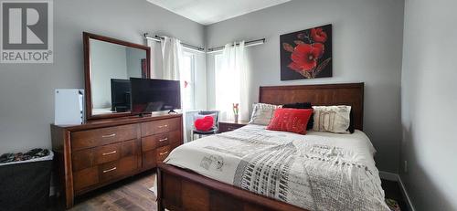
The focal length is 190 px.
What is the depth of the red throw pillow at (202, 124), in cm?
328.5
